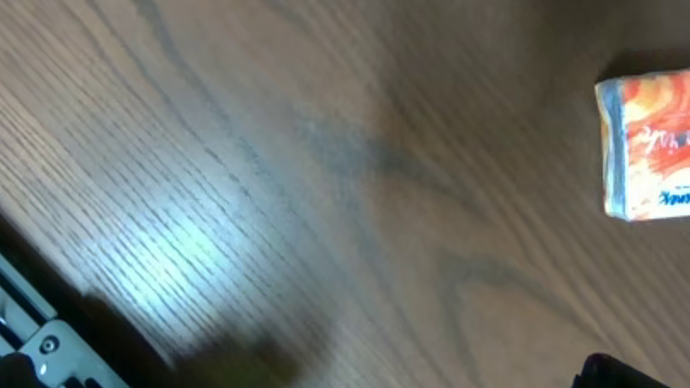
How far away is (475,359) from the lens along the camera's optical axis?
32.3 centimetres

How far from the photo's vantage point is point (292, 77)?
1.010ft

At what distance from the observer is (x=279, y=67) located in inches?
12.09

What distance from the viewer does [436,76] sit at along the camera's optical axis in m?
0.31

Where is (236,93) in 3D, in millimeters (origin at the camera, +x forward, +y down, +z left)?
(308, -57, 61)

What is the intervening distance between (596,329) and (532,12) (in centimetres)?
18.0

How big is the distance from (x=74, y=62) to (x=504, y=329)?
28.8cm

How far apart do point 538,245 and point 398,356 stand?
0.10 meters

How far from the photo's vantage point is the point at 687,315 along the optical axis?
0.33m

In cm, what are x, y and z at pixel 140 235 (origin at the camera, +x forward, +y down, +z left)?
(31.2, 2.4, 11.8)

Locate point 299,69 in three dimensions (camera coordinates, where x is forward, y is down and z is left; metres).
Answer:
(0.308, -0.069, 0.026)

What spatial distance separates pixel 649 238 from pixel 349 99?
18.4 cm

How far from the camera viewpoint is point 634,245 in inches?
12.62

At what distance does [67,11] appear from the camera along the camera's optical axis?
11.85 inches

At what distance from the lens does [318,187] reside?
31.3 cm

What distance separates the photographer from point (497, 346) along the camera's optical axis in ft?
1.06

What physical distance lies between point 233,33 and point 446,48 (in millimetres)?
118

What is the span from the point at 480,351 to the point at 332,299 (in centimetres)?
9.0
